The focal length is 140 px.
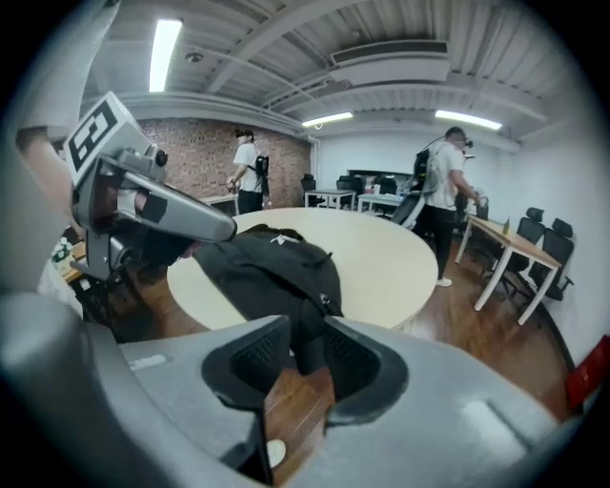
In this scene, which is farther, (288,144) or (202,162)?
(288,144)

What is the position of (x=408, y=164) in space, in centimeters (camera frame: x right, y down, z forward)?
(287.3, -228.4, 322.5)

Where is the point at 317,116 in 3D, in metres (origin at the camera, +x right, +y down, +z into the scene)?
(0.336, -3.739, 3.339)

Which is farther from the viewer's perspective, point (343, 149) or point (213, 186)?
point (343, 149)

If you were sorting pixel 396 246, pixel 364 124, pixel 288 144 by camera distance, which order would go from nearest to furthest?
pixel 396 246, pixel 364 124, pixel 288 144

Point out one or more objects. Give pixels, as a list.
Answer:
- black strap [308, 351]

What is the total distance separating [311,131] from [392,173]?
274.5 centimetres

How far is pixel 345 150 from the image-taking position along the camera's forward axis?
4.005m

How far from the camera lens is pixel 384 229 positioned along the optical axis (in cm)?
62.6

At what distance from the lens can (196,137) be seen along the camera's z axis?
1934mm

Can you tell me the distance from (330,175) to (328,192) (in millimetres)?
2133

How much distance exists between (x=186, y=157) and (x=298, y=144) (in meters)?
3.306

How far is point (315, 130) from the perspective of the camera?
3603mm

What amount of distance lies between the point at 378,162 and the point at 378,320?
479.3 centimetres

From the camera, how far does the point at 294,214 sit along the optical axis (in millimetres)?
864

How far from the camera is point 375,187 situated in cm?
210.6

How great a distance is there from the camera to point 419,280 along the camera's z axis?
0.919 ft

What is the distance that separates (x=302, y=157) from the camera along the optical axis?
4355 millimetres
